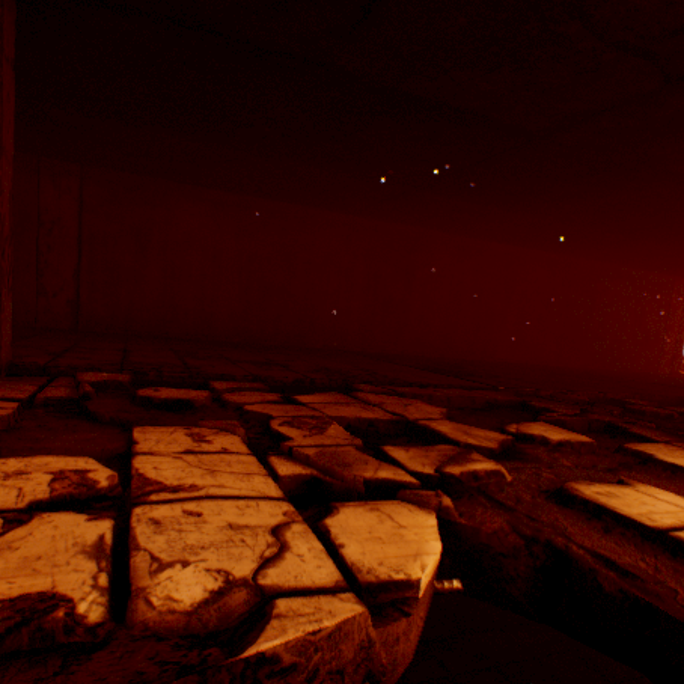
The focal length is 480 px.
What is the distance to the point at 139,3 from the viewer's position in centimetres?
367

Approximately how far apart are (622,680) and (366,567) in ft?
18.8

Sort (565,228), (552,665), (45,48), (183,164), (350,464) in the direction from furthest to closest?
(565,228)
(183,164)
(552,665)
(45,48)
(350,464)

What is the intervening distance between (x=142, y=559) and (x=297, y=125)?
5.26 metres

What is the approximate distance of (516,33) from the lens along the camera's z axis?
3.63 metres

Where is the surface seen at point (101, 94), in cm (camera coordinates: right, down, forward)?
(-250, -254, 516)

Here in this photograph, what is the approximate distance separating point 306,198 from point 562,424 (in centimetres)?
630

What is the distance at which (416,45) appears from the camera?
388cm

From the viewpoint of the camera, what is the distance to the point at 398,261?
10288mm

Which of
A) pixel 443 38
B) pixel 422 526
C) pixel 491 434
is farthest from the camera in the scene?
pixel 443 38

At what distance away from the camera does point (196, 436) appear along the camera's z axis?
93.3 inches

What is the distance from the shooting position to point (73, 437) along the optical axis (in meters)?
2.38

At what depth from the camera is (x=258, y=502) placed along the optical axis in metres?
1.58

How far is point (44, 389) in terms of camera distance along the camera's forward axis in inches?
132

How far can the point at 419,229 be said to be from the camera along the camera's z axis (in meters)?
10.4

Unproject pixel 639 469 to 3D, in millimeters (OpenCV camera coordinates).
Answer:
(1686, 737, 2747)

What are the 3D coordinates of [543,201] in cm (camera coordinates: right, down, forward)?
(301, -207, 759)

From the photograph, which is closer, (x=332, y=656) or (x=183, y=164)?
(x=332, y=656)

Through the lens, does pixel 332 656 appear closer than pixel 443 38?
Yes

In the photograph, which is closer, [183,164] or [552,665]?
[552,665]

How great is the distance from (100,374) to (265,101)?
10.3 feet

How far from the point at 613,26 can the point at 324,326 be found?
22.5 ft

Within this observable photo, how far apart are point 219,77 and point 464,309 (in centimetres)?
771
